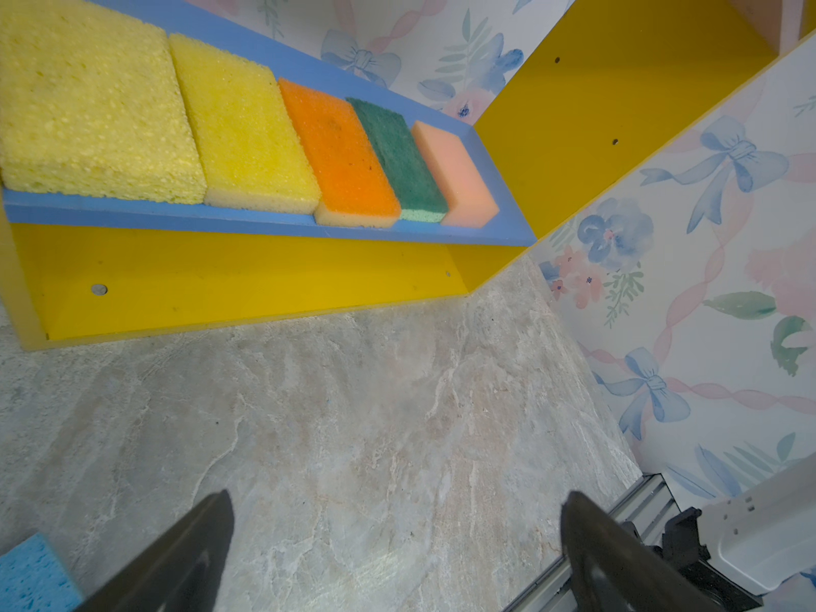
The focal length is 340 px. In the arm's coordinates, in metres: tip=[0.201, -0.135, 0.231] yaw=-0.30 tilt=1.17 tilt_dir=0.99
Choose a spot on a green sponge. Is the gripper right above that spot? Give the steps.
Green sponge: pixel (405, 169)
Going straight down, the gripper lands at: (220, 552)
Offset right in the image ≈ 0.051 m
Offset up in the image ≈ 0.266 m
Image right, in the arm's axes = (cos(yaw), sin(yaw)) = (cos(-0.30), sin(-0.30)) = (0.955, -0.296)
Image up, in the arm's axes = (-sin(yaw), cos(yaw)) = (0.296, 0.955)
Move = offset right × image right + offset up × image up = 0.051 × (0.955, -0.296) + 0.266 × (0.296, 0.955) = (0.127, 0.239) m
Goal = tip + move = (0.201, -0.135) + (0.127, 0.239) = (0.328, 0.104) m
Distance to move = √(0.127² + 0.239²) = 0.271 m
Lined up (within 0.02 m)? 0.271 ≥ 0.02, so no
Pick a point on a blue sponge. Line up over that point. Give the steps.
Blue sponge: pixel (24, 581)
Going straight down, the gripper lands at: (220, 552)
Offset right in the image ≈ -0.098 m
Offset up in the image ≈ -0.015 m
Image right, in the arm's axes = (cos(yaw), sin(yaw)) = (cos(-0.30), sin(-0.30)) = (0.955, -0.296)
Image up, in the arm's axes = (-sin(yaw), cos(yaw)) = (0.296, 0.955)
Move = offset right × image right + offset up × image up = -0.098 × (0.955, -0.296) + (-0.015) × (0.296, 0.955) = (-0.098, 0.015) m
Goal = tip + move = (0.201, -0.135) + (-0.098, 0.015) = (0.103, -0.120) m
Distance to move = √((-0.098)² + 0.015²) = 0.099 m
Lined up to begin with (within 0.02 m)? 0.099 ≥ 0.02, so no
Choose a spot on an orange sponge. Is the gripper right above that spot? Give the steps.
Orange sponge: pixel (358, 192)
Going straight down, the gripper lands at: (220, 552)
Offset right in the image ≈ 0.008 m
Offset up in the image ≈ 0.204 m
Image right, in the arm's axes = (cos(yaw), sin(yaw)) = (cos(-0.30), sin(-0.30)) = (0.955, -0.296)
Image up, in the arm's axes = (-sin(yaw), cos(yaw)) = (0.296, 0.955)
Move = offset right × image right + offset up × image up = 0.008 × (0.955, -0.296) + 0.204 × (0.296, 0.955) = (0.068, 0.192) m
Goal = tip + move = (0.201, -0.135) + (0.068, 0.192) = (0.269, 0.057) m
Distance to move = √(0.068² + 0.192²) = 0.204 m
Lined up (within 0.02 m)? 0.204 ≥ 0.02, so no
